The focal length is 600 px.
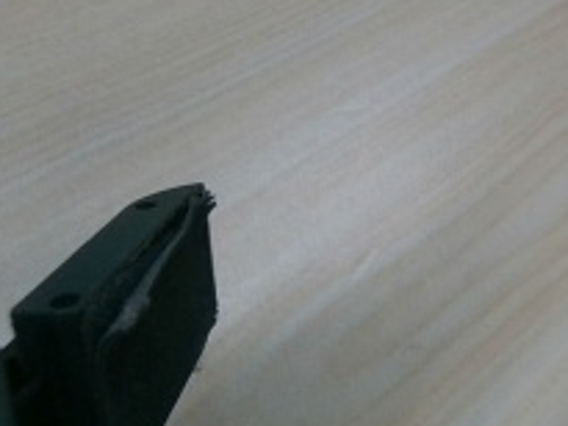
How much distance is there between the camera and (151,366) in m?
0.08

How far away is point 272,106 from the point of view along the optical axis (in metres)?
0.16

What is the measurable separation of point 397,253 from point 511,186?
0.04m

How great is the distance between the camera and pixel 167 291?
0.273 feet

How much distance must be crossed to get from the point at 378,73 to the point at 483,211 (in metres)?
0.05

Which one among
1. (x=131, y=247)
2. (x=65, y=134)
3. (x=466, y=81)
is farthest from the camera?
(x=466, y=81)

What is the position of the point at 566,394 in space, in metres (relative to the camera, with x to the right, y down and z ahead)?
(0.065, 0.042, 0.131)

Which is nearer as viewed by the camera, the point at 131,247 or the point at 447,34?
the point at 131,247

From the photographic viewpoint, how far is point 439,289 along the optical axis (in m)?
0.14

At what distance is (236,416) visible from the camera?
12.4cm

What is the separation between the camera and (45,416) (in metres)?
0.07

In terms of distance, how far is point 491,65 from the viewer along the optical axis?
17.5cm

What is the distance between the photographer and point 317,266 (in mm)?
139

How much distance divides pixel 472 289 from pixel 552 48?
0.09 metres

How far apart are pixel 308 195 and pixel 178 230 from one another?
0.210ft

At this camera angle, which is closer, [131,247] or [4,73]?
[131,247]

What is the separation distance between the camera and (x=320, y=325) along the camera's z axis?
13.4 cm

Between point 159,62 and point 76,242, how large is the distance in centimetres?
5.2

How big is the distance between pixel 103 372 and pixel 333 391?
0.07 m

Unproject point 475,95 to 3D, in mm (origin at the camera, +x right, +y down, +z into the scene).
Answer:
(56, -35, 169)

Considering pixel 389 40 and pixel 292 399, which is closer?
pixel 292 399

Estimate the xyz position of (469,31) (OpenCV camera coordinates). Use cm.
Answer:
(5.8, -5.7, 18.0)

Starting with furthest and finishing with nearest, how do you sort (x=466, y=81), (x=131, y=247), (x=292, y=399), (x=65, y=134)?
(x=466, y=81), (x=65, y=134), (x=292, y=399), (x=131, y=247)
